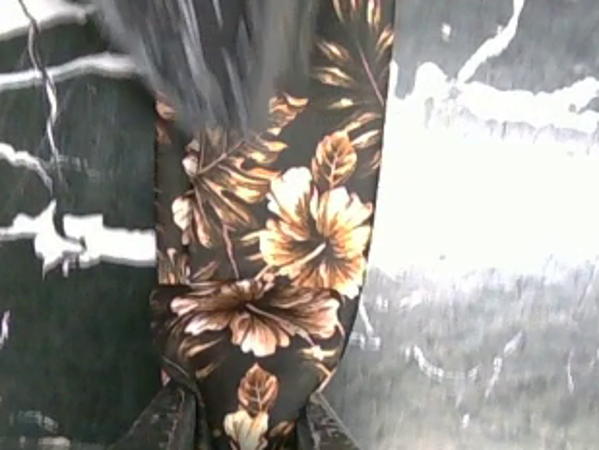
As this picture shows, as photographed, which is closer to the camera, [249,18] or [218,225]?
[249,18]

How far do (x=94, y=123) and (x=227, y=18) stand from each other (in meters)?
0.062

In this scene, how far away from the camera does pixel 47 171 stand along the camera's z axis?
0.152 meters

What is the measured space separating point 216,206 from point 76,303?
3.7cm

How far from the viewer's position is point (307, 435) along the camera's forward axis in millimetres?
121

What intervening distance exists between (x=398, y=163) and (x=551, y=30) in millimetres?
40

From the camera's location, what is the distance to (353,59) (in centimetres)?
13.9

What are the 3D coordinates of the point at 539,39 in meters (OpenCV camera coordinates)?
(0.047, -0.036, 0.156)

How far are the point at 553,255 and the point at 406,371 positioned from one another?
3.8cm

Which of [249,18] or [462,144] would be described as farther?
[462,144]

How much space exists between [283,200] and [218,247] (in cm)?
1.5

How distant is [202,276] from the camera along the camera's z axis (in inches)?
5.57

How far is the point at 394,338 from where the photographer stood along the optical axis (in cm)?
15.4

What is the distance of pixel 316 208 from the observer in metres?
0.141

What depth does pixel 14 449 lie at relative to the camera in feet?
0.495

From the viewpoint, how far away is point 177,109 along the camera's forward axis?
0.110 m

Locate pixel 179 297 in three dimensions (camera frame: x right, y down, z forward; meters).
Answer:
(-0.023, 0.014, 0.141)

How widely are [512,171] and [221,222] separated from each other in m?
0.060

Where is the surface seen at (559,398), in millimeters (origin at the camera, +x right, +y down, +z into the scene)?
(53, 36, 155)

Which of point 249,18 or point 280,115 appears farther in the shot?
point 280,115

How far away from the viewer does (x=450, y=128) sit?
15.5 centimetres
